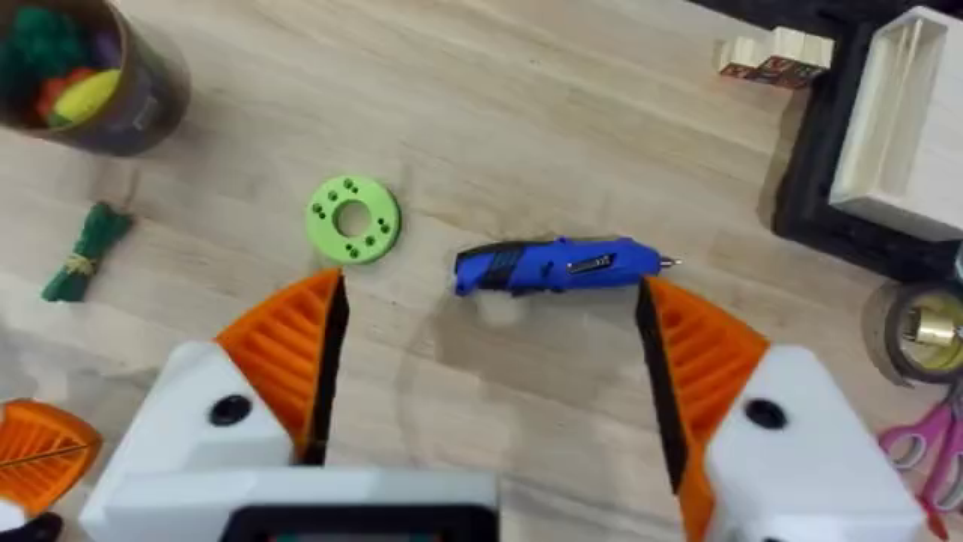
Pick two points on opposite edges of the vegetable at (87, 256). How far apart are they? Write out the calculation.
Real size ≈ 9.6 cm
Opposite edges: (62, 300), (116, 209)
Size in pixels = √((116 − 62)² + (300 − 209)²) = 106 px
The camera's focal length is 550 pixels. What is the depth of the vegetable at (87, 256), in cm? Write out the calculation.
Distance = focal length × real size / size in pixels = 550 × 9.6 / 106 = 49.8 cm
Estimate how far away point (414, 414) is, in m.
0.547
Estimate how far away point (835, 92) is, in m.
0.539
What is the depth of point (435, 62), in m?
0.572
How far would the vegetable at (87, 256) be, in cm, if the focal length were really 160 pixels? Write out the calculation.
Distance = focal length × real size / size in pixels = 160 × 9.6 / 106 = 14.5 cm
